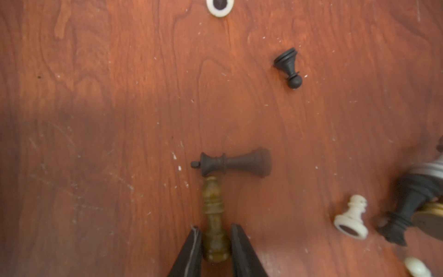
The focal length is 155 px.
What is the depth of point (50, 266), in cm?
9.4
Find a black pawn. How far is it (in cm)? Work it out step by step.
Position in the image: (288, 68)
Edge pixels: (281, 54), (302, 81)
Span in pixels = √((302 − 281)² + (81 − 54)²) = 34 px
True span ≈ 2.3 cm
Depth = focal length × true span / span in pixels = 155 × 2.3 / 34 = 10.5 cm
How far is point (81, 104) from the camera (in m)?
0.108
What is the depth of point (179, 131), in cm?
10.8
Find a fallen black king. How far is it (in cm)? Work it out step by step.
Position in the image: (233, 164)
Edge pixels: (191, 162), (271, 162)
Span in pixels = 271 − 191 = 80 px
True span ≈ 5.5 cm
Depth = focal length × true span / span in pixels = 155 × 5.5 / 80 = 10.7 cm
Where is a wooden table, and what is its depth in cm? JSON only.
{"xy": [96, 96], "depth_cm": 10.9}
